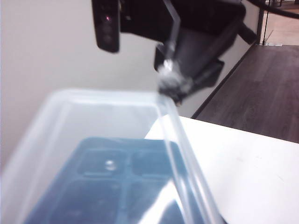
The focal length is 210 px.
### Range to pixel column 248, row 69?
96.3in.

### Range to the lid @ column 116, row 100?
6.8in.

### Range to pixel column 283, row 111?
66.0in.

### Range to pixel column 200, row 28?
5.7in.

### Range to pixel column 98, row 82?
31.1in.

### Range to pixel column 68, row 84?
27.2in.

